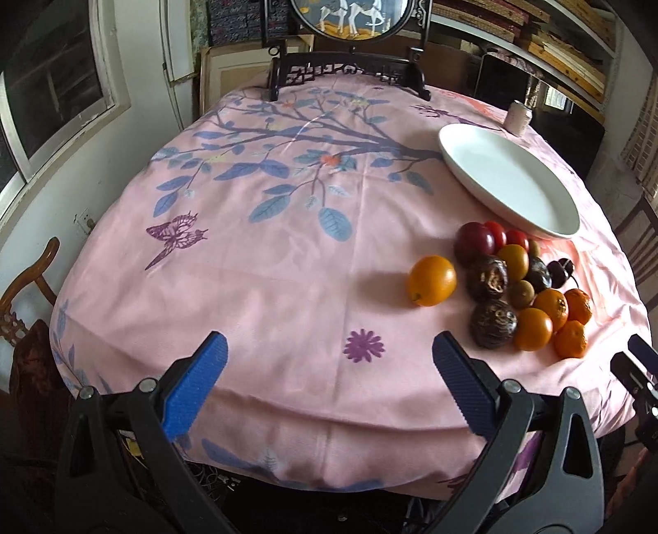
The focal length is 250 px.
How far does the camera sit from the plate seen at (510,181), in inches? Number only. 11.7
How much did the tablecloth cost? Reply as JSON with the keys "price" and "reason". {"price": null, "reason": "The photo does not show what the tablecloth cost."}
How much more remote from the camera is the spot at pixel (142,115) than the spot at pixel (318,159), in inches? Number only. 21.2
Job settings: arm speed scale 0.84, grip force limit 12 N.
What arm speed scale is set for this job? 0.84
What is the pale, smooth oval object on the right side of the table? It is an empty oval plate.
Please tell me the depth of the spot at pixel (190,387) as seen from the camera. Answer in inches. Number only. 2.8
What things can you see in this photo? I can see a table with a pink patterned cloth, a group of fruit, an oval plate, a small shaker-like container, a round picture on a dark carved stand, wooden chairs, a window, shelves and gripper fingers.
